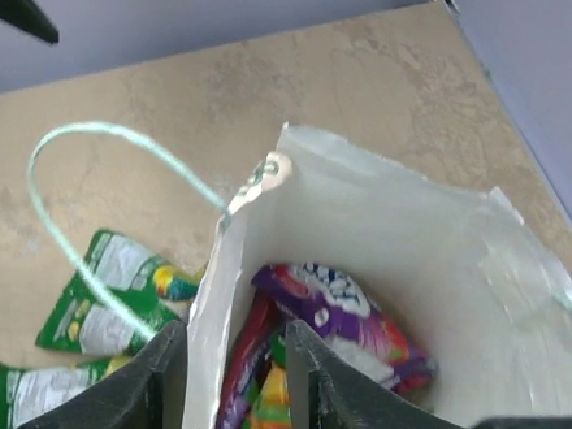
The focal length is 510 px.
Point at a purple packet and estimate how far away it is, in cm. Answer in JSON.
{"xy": [316, 294], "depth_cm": 39.3}
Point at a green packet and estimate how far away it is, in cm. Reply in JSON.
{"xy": [30, 393], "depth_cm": 46.3}
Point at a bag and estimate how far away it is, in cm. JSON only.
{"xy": [446, 255], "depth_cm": 30.1}
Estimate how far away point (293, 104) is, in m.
0.61
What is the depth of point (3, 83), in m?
0.68
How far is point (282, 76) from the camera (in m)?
0.63
